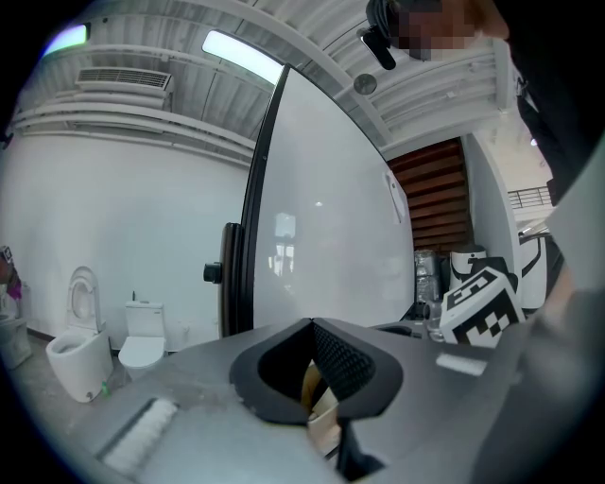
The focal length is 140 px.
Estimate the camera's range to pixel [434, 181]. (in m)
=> 1.726
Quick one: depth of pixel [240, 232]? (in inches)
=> 6.0
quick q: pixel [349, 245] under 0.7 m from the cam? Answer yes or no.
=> Yes
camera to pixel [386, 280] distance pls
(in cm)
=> 49.2
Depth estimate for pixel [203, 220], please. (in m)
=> 1.485
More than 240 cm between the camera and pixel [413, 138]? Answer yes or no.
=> No
